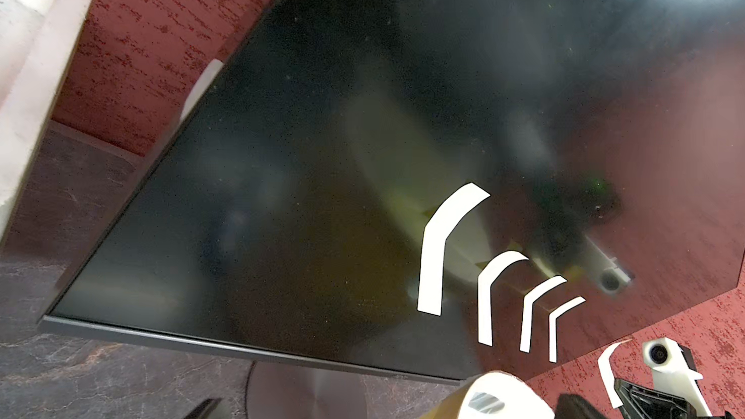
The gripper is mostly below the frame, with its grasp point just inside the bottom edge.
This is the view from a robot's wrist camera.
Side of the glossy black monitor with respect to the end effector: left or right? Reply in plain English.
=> Should be right.
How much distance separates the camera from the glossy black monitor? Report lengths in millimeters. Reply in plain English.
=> 135 millimeters, roughly.
